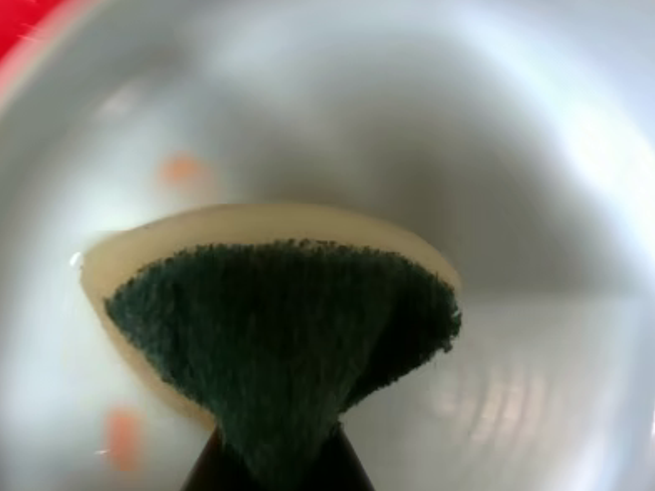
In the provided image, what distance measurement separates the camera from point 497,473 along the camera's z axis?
0.131 m

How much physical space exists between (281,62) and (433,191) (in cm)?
4.2

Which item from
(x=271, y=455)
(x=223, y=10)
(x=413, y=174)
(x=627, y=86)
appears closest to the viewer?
(x=271, y=455)

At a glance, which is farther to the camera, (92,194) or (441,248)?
(441,248)

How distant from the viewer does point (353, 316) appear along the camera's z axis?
76 millimetres

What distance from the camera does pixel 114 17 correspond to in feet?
0.277

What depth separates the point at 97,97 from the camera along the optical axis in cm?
8.4

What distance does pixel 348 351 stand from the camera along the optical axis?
0.248 ft

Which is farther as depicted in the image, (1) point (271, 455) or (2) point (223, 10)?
(2) point (223, 10)

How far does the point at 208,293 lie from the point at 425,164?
0.059 metres

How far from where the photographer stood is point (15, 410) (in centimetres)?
8.2

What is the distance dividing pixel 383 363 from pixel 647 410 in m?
0.109

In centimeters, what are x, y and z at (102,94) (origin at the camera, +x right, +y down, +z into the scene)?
(-3.6, -2.5, 8.5)

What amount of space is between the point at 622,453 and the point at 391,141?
107mm

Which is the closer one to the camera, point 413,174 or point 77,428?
point 77,428

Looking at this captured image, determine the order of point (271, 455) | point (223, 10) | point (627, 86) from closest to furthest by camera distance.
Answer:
point (271, 455), point (223, 10), point (627, 86)

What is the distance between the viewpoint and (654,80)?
0.142 meters

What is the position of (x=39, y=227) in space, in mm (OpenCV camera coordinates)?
(-45, -3, 81)

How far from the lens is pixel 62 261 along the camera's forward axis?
0.083 m

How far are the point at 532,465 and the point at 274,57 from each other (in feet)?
0.368

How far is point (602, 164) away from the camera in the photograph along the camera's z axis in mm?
136

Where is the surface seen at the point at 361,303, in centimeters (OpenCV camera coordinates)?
(0.5, 0.8, 7.6)
